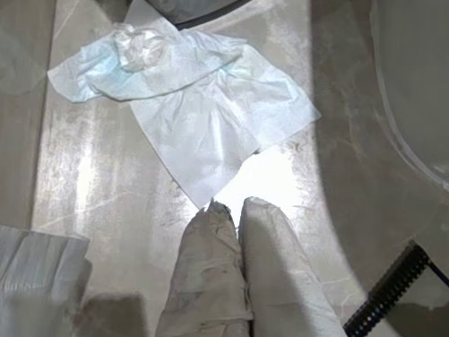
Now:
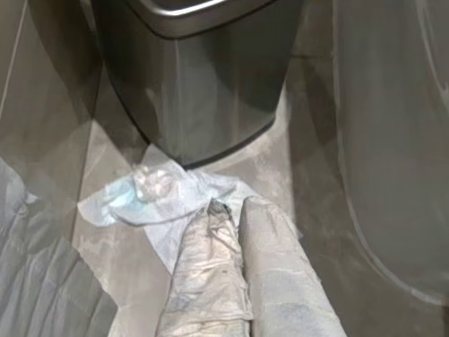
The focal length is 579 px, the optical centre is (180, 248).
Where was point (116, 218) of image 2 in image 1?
[95, 91]
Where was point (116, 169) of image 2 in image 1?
[95, 27]
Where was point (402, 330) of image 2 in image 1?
[428, 230]
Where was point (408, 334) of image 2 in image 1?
[433, 235]
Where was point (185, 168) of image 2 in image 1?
[180, 26]
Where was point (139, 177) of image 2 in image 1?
[122, 38]
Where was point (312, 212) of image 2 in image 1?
[333, 85]
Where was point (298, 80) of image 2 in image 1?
out of view
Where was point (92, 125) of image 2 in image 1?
out of view
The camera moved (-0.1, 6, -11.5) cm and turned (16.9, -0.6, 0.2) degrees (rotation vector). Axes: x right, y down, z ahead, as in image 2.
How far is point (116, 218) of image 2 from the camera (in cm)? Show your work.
In image 1: (95, 91)
Lens distortion: small
Without the rotation = (95, 91) rotated by (-16.9, 0.6, -0.2) degrees = (104, 266)
Shift in y = 266 − 218 = 48 px
Pixels from centre = 266 − 248 = 18 px
Depth = (focal length × move down − pixels from centre × move ahead) / shift = (579 × 6 − 18 × (-11.5)) / 48 = (3474 − (-207)) / 48 = 3681 / 48 = 76.7 cm
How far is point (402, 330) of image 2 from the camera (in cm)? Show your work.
In image 1: (428, 230)
Lens distortion: small
Without the rotation = (428, 230) rotated by (-16.9, 0.6, -0.2) degrees = (444, 404)
Shift in y = 404 − 330 = 74 px
Pixels from centre = 404 − 248 = 156 px
Depth = (focal length × move down − pixels from centre × move ahead) / shift = (579 × 6 − 156 × (-11.5)) / 74 = (3474 − (-1794)) / 74 = 5268 / 74 = 71.2 cm
